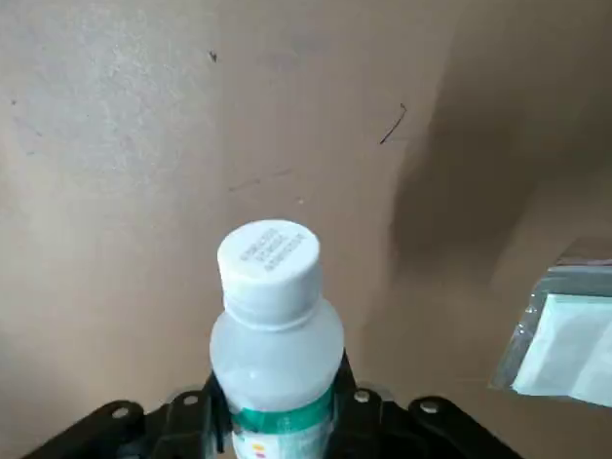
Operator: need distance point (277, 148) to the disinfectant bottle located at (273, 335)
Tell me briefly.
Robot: Approximately 108 mm.
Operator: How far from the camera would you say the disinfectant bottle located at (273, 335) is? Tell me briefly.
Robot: Approximately 104 mm.
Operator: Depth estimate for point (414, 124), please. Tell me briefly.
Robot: Close to 169 mm.
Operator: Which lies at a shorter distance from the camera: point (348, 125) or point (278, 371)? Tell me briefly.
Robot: Closer: point (278, 371)
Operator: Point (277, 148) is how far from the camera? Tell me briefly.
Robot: Depth: 187 mm.
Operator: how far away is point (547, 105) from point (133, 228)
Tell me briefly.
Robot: I get 226 mm.
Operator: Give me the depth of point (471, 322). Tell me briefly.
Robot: 230 mm, roughly.
